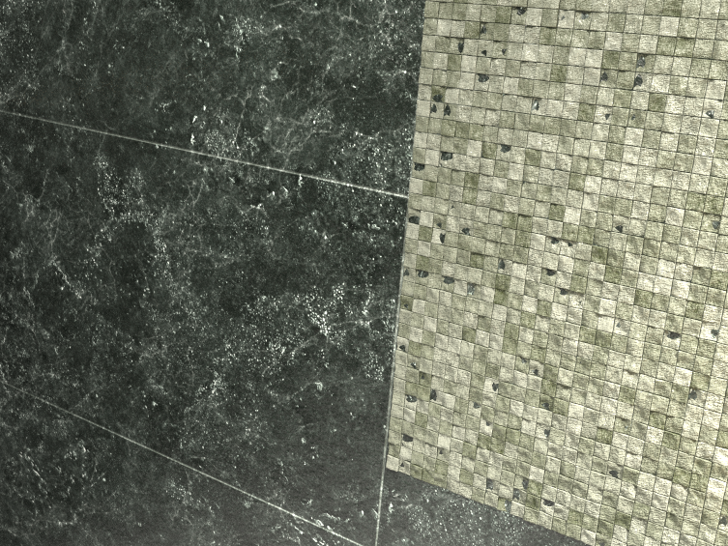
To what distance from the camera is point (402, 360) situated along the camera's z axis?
1191 millimetres

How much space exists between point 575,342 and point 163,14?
816 mm

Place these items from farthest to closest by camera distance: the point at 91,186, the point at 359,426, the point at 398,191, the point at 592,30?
1. the point at 91,186
2. the point at 359,426
3. the point at 398,191
4. the point at 592,30

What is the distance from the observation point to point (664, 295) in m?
0.95

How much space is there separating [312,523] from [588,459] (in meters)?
0.51

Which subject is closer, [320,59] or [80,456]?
[320,59]

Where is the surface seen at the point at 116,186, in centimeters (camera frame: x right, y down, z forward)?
(-42, -15, 149)

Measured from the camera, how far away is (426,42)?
1.08 m

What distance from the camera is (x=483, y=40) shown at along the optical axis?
1036 millimetres

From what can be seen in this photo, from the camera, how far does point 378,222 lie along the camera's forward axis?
3.87ft

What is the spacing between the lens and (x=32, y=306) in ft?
5.56

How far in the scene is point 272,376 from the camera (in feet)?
4.43

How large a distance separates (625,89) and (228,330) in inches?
29.3

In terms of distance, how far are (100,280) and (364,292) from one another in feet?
1.92

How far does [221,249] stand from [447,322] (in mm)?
420

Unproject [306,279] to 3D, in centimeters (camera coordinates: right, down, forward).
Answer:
(-8, 1, 127)

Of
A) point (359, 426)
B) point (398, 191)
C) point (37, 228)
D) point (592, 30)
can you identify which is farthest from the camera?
point (37, 228)

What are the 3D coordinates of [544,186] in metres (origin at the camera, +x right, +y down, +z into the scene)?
(0.22, -0.11, 1.02)

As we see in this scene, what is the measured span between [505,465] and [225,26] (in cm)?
75

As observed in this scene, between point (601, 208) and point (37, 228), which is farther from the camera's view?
point (37, 228)

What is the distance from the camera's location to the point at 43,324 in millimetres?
1685

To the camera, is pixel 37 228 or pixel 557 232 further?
pixel 37 228

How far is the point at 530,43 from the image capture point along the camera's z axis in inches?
39.5
